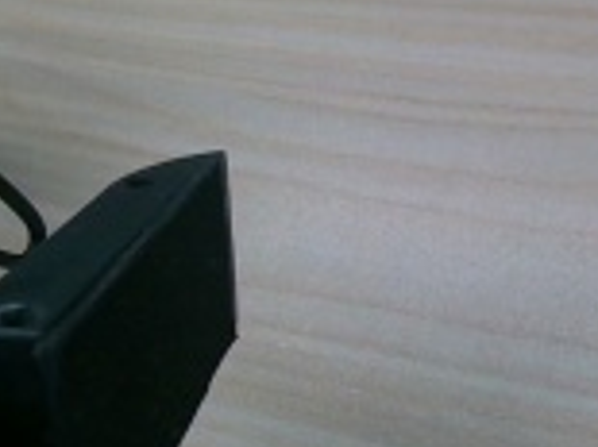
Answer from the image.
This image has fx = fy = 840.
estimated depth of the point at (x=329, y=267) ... 15.0cm
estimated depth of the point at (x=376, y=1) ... 18.0cm
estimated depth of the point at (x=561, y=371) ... 12.6cm
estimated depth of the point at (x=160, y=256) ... 8.1cm
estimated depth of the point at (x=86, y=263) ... 7.5cm
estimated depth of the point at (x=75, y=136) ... 18.8cm
